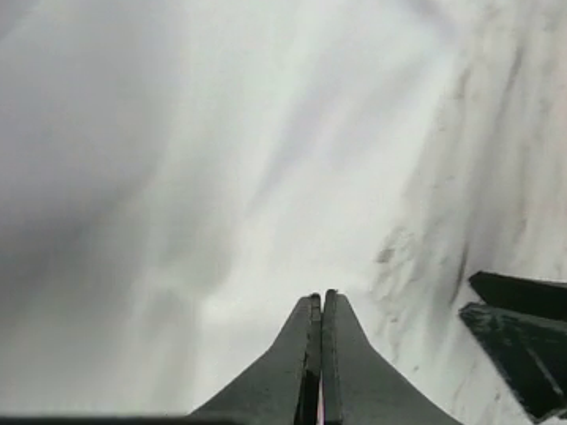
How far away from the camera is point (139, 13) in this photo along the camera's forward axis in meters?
0.148

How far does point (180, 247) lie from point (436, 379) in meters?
0.338

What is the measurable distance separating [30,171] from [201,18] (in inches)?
2.18

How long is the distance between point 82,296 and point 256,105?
70mm

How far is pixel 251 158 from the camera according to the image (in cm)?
18.2

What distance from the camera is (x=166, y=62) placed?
0.506 ft

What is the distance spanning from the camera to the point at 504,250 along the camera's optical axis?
522 mm

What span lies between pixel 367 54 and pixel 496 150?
0.302m

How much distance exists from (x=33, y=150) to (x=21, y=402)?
0.062 metres

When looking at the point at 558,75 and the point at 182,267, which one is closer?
the point at 182,267

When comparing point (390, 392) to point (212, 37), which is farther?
point (212, 37)

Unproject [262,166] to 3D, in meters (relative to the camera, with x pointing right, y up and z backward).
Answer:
(-0.006, 0.014, -0.187)

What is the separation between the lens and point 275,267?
20.7 cm

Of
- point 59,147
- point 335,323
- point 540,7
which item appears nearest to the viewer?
point 335,323

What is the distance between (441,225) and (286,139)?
254 millimetres

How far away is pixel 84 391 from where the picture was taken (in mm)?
161

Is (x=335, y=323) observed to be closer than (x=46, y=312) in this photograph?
Yes

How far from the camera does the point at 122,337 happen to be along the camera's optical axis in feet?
0.540

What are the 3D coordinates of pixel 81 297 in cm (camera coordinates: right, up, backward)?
(-5.0, -2.1, -15.8)

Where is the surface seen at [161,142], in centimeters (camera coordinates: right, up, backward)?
(-3.0, 1.7, -15.9)

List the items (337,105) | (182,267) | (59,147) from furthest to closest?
1. (337,105)
2. (182,267)
3. (59,147)

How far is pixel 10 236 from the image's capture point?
0.147 metres

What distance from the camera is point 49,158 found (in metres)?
0.146
